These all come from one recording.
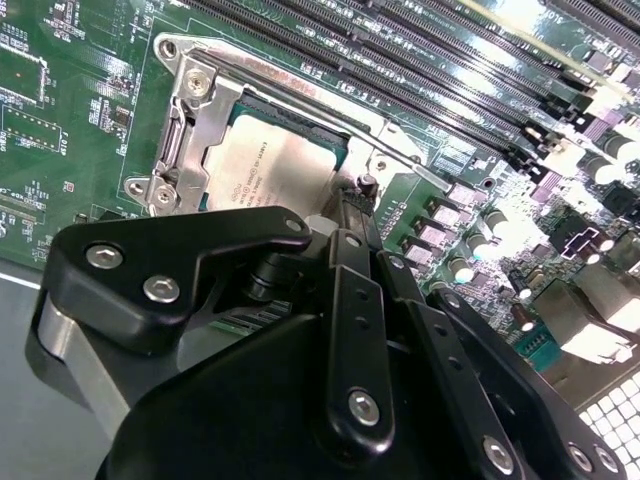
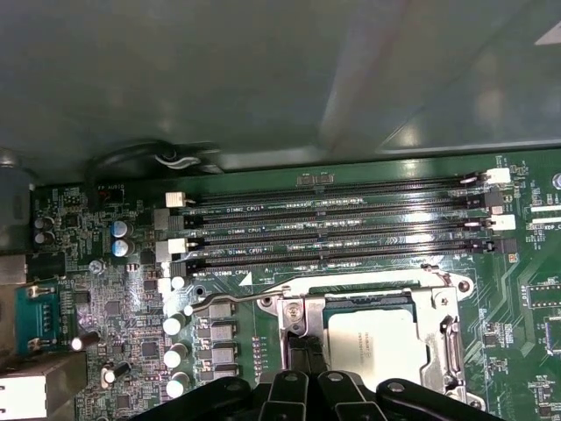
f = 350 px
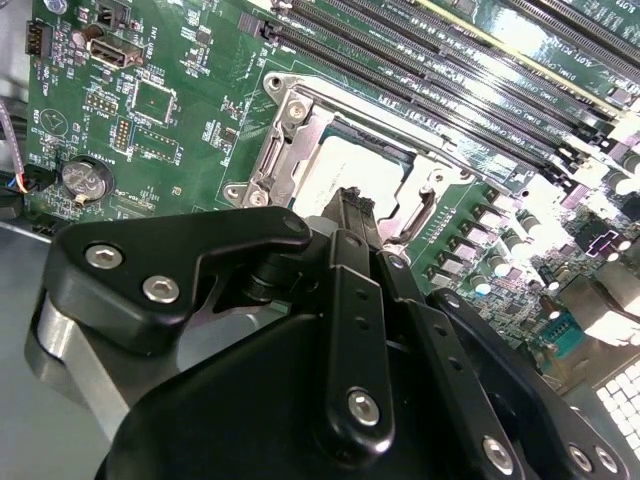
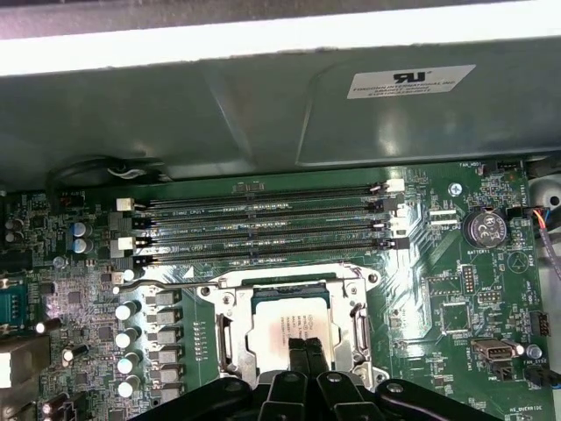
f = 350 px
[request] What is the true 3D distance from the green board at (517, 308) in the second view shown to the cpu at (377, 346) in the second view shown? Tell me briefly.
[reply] Roughly 7.1 cm in a straight line.
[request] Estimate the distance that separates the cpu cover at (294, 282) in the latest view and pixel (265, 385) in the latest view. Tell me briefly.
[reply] Estimated: 8.5 cm.
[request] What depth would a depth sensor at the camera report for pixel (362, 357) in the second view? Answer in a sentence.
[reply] The camera is 15.6 cm from pixel (362, 357) in the second view.
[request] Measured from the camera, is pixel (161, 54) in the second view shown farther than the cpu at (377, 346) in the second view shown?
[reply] no
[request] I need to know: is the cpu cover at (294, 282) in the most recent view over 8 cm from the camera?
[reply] yes
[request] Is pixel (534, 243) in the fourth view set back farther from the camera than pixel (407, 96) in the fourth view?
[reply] yes
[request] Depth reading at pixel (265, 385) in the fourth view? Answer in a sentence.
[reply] It's roughly 11.0 cm from the lens.
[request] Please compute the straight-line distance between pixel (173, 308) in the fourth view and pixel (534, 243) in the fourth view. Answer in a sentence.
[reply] I get 20.9 cm.
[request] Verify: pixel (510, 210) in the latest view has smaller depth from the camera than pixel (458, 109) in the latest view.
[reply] no
